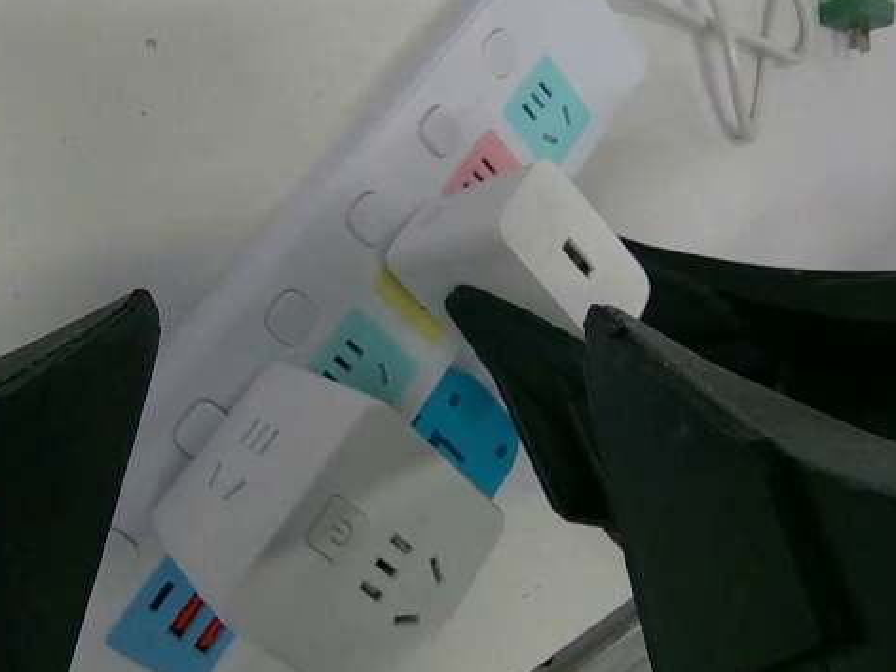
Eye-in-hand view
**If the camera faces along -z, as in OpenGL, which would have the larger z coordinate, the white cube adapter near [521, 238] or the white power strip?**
the white cube adapter

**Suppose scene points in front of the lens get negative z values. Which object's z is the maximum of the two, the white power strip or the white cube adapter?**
the white cube adapter

